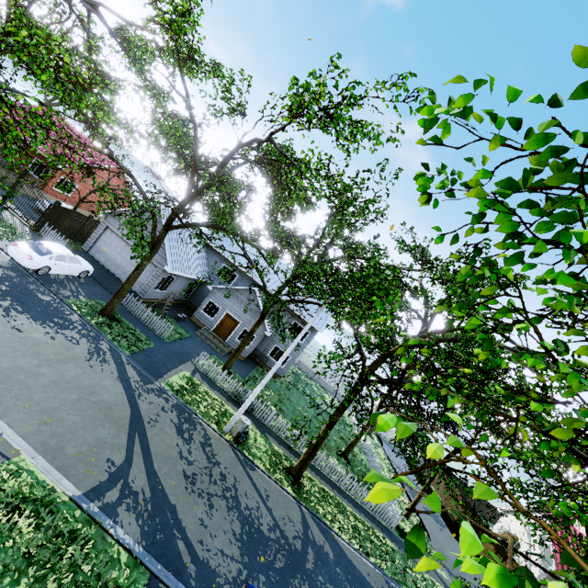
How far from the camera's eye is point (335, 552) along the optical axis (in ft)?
42.2

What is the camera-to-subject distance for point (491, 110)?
1864mm

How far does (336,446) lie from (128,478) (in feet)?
59.8

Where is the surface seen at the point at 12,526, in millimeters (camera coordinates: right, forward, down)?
(-6046, 6312, 5001)

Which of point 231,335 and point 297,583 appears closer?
point 297,583

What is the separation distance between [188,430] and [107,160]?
2943 cm

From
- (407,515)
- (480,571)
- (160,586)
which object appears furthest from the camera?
(407,515)

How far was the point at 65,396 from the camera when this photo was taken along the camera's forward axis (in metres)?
10.3

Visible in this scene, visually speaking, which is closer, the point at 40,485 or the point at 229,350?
the point at 40,485

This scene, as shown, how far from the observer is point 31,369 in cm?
1027

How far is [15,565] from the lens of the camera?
5.85 meters

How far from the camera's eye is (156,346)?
17719 millimetres

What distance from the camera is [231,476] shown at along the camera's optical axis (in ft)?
41.0

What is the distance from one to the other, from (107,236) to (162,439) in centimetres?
1668

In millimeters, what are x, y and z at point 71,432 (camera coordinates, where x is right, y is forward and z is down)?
(-7010, 9250, 4350)

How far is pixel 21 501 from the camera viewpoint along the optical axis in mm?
6852

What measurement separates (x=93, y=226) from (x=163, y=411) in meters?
18.3

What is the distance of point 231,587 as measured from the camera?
27.8 feet

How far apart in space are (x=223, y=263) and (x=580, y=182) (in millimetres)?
29107

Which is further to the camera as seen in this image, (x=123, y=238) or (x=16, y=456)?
(x=123, y=238)

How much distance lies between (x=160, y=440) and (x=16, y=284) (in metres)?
10.3

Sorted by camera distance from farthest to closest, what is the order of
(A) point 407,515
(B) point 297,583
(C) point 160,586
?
(A) point 407,515, (B) point 297,583, (C) point 160,586

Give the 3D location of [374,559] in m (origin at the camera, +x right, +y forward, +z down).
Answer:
(3.90, 14.27, 12.86)
